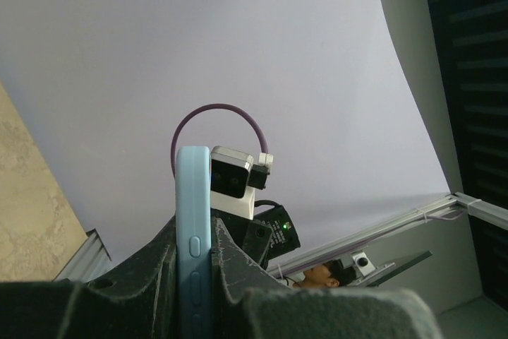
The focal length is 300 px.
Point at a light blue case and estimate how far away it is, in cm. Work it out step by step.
Location: (192, 160)
Opposite edges: (177, 242), (210, 242)
Size in the image = 210 - 177 = 33 px
Physical size ≈ 1.1 cm
Depth = focal length × physical size / size in the image = 300 × 1.1 / 33 = 10.0 cm
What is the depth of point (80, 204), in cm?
78.1
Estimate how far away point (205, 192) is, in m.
0.106
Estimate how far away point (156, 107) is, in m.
0.743
